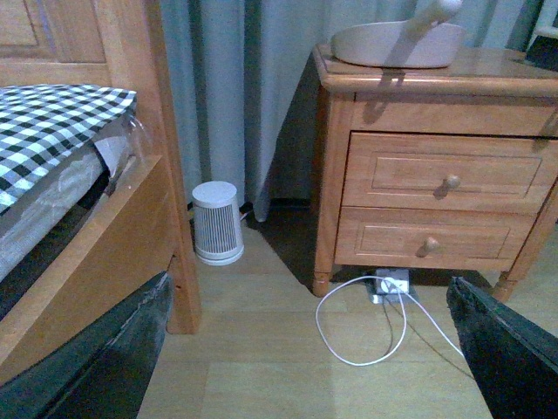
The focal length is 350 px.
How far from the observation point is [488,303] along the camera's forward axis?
8.5 centimetres

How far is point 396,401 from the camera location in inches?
25.06

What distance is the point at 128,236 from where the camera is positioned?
39.9 centimetres

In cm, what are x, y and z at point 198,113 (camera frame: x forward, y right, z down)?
(93.2, -21.5, -27.0)

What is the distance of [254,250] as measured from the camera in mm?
1017

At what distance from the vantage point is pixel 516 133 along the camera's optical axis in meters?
0.58

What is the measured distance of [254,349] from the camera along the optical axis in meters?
0.73

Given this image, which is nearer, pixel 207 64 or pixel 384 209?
pixel 384 209

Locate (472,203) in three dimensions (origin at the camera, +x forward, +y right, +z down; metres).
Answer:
(0.662, 0.373, -0.021)

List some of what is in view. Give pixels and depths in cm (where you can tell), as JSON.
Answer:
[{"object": "white cable", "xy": [404, 324]}, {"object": "small white ribbed appliance", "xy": [217, 223], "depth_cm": 89.3}, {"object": "power strip", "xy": [391, 284], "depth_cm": 83.6}]

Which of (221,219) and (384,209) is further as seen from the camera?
(221,219)

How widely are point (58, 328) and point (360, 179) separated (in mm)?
522

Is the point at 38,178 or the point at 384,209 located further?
the point at 384,209

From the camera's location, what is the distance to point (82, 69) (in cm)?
45.8

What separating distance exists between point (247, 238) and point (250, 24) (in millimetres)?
583

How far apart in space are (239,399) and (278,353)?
122 millimetres

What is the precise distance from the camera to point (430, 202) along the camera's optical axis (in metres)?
0.67

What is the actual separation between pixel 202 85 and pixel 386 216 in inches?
22.18
